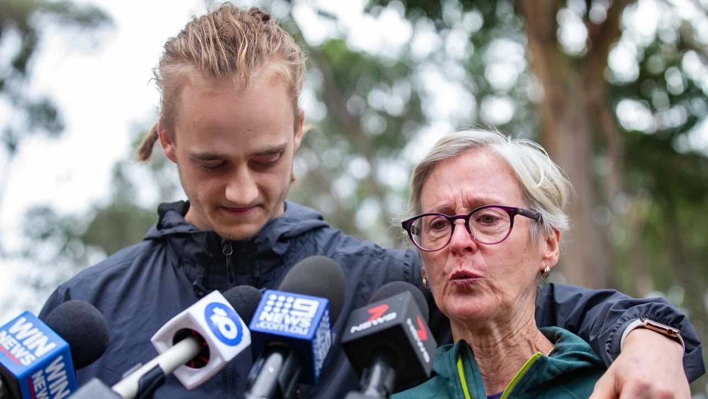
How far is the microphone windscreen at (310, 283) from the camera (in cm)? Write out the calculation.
Opposite edges: (287, 272), (343, 308)
Real size ≈ 6.5 cm
Size in the image = √((343 - 287)² + (308 - 272)²) = 67 px
Focal length ≈ 1780 px
Distance from the camera = focal length · real size / size in the image = 1780 · 6.5 / 67 = 172.7 cm
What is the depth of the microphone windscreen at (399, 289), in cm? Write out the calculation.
Opposite edges: (371, 297), (429, 317)
Real size ≈ 6.3 cm
Size in the image = √((429 - 371)² + (317 - 297)²) = 61 px
Distance from the camera = focal length · real size / size in the image = 1780 · 6.3 / 61 = 183.8 cm
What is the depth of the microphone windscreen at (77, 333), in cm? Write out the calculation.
Opposite edges: (63, 302), (99, 358)
Real size ≈ 6.5 cm
Size in the image = √((99 - 63)² + (358 - 302)²) = 67 px
Distance from the camera = focal length · real size / size in the image = 1780 · 6.5 / 67 = 172.7 cm
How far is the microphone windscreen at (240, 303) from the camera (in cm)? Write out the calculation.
Opposite edges: (224, 291), (249, 324)
Real size ≈ 4.1 cm
Size in the image = √((249 - 224)² + (324 - 291)²) = 41 px
Distance from the camera = focal length · real size / size in the image = 1780 · 4.1 / 41 = 178.0 cm
